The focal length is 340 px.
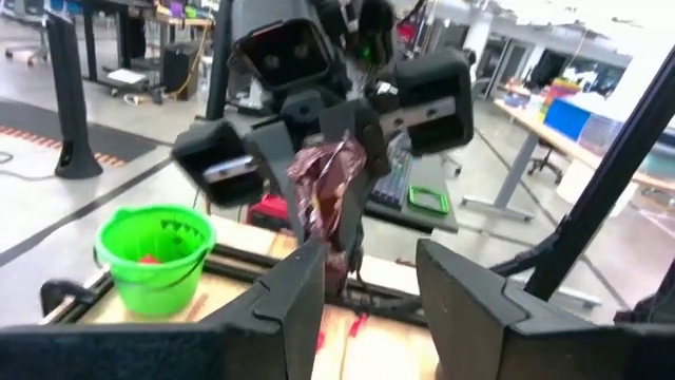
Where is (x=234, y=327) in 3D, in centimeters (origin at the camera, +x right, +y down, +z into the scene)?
(-1.2, 1.5, 3.7)

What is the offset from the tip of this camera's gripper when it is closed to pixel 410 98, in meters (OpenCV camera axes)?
(0.032, -0.076, 0.095)

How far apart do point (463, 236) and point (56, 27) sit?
2.977 metres

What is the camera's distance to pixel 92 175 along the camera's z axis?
2315 mm

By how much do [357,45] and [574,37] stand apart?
531.3cm

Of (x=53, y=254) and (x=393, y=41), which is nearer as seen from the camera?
(x=393, y=41)

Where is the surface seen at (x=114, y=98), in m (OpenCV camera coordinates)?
(-2.414, -1.009, 3.612)

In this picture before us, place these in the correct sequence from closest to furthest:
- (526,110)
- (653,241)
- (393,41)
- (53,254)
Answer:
(393,41)
(53,254)
(526,110)
(653,241)

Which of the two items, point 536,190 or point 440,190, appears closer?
point 440,190

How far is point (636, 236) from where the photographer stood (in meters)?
3.549

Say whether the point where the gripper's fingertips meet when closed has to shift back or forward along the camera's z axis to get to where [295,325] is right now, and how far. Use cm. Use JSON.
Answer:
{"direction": "back", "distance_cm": 4.4}

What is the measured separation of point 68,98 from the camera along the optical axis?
2.029m

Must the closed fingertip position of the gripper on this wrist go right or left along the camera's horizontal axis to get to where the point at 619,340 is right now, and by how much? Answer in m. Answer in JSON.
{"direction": "right", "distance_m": 0.021}

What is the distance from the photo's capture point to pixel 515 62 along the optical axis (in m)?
4.791

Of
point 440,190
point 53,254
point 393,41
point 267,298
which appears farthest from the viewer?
point 53,254

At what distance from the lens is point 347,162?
0.590 feet

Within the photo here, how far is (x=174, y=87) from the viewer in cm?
397.2

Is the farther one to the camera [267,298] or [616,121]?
[616,121]

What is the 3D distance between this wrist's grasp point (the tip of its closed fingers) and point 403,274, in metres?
0.713

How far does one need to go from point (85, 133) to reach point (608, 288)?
3.892m

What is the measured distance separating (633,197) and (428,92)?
5081 mm

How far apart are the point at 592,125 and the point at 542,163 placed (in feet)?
9.155

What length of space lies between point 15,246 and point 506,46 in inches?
217.46

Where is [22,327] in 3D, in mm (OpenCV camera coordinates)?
(-33, 14, 35)

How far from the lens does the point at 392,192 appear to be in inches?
39.88

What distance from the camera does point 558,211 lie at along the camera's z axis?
3740mm

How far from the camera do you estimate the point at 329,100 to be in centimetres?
21.7
